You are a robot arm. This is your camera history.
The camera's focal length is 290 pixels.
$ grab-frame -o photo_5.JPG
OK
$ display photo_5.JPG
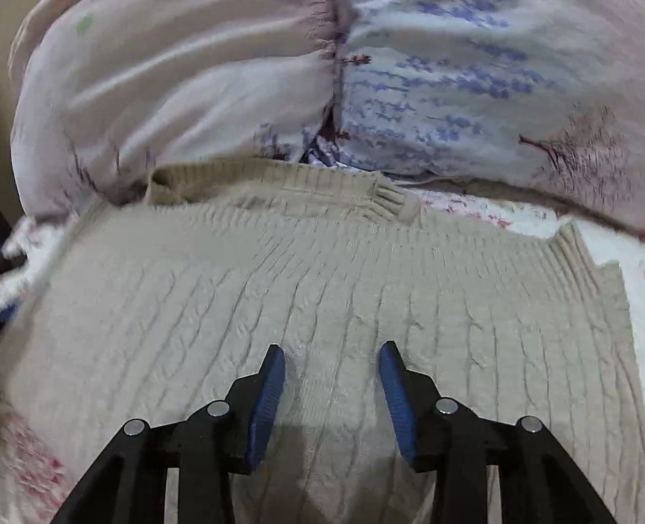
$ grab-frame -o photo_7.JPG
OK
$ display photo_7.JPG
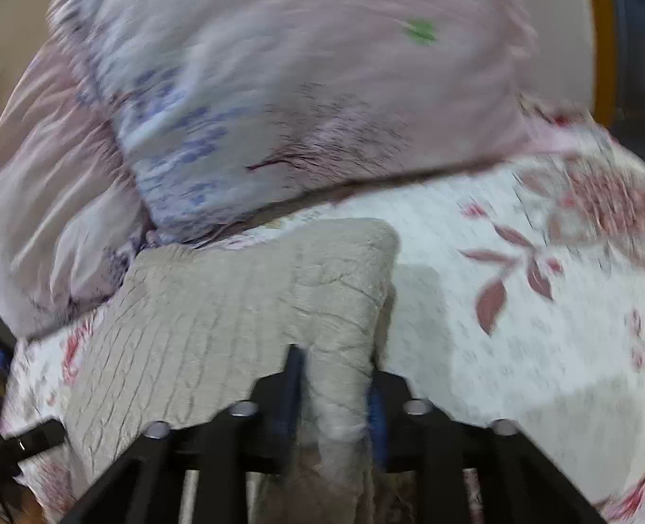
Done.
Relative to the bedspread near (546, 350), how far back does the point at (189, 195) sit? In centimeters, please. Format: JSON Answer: {"result_cm": 13.1}
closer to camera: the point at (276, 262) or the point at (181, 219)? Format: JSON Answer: {"result": "point at (276, 262)"}
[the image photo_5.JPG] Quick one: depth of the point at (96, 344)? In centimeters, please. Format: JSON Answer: {"result_cm": 13.0}
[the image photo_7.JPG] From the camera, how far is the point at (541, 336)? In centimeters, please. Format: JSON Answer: {"result_cm": 13.4}
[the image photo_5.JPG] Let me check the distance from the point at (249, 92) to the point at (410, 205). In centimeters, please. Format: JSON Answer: {"result_cm": 14.7}
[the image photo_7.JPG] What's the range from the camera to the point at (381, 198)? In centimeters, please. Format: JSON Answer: {"result_cm": 25.3}
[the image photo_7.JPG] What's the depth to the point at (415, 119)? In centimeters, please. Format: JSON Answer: {"result_cm": 20.3}
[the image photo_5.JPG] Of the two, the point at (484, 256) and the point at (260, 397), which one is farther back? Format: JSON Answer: {"result": "point at (484, 256)"}
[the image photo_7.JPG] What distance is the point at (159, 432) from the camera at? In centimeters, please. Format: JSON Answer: {"result_cm": 6.2}
